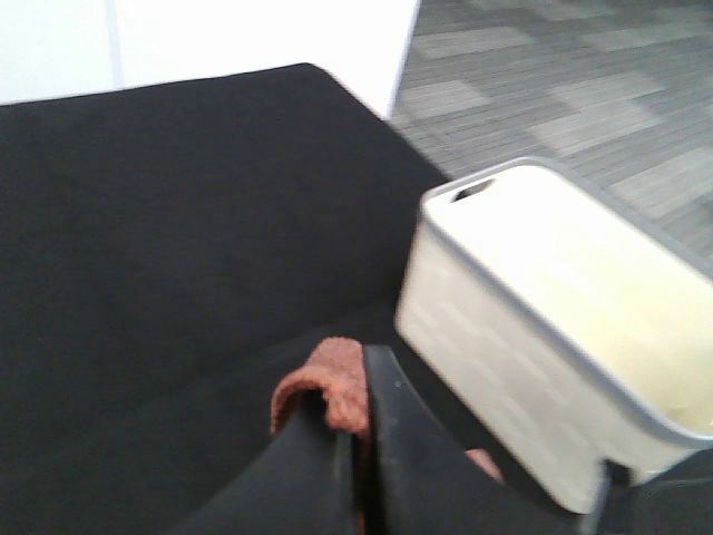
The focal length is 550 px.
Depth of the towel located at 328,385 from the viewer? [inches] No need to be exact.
~4 in.
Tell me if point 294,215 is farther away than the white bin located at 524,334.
Yes.
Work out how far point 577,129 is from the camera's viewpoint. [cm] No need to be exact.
~287 cm.
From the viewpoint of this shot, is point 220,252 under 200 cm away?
Yes.
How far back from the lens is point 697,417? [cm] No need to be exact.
~61 cm.
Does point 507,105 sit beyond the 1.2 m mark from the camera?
Yes.
